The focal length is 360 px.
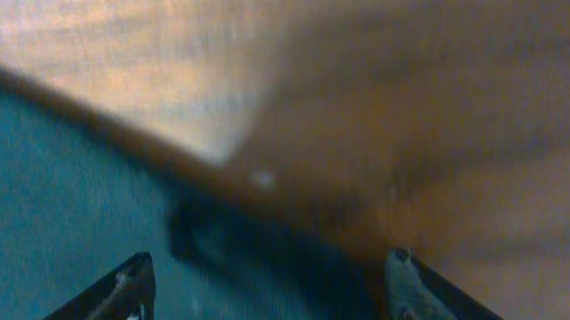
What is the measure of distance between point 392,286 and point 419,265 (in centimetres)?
1.3

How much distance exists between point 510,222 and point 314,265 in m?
0.050

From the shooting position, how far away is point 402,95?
0.089 m

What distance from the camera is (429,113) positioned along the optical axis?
89 millimetres

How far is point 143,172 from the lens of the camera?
109 millimetres

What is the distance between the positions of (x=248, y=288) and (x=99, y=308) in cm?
5.0

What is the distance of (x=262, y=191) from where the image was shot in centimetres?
10.2

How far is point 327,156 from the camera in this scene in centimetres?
9.6

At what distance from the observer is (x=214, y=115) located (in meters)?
0.101

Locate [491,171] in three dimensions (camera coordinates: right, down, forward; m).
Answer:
(0.049, 0.003, 0.088)

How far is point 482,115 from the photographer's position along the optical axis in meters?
0.087

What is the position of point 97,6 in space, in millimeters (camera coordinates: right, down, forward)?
(-55, -45, 102)

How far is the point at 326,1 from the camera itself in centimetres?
8.9

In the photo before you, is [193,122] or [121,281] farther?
[193,122]

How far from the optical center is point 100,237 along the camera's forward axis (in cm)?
11.6

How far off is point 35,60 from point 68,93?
0.053 ft

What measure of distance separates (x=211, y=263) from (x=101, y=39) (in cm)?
7.5

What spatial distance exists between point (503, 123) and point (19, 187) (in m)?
0.147

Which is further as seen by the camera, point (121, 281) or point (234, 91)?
point (234, 91)

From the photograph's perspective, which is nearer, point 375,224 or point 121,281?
point 121,281

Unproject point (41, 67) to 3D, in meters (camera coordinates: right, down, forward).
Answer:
(-0.078, -0.030, 0.111)
